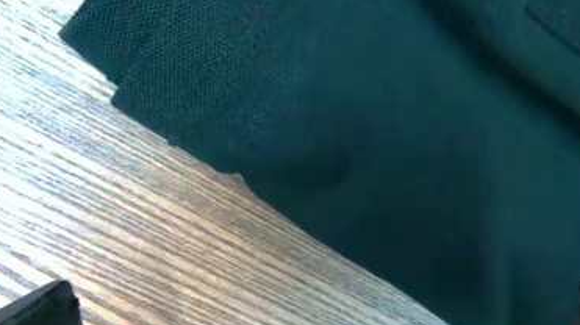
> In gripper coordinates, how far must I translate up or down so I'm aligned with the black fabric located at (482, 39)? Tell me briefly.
Move 0.029 m up.
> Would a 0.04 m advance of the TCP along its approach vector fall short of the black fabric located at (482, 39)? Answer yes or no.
Yes.
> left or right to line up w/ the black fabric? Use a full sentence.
To bring the tool in line with the black fabric, nudge it right.
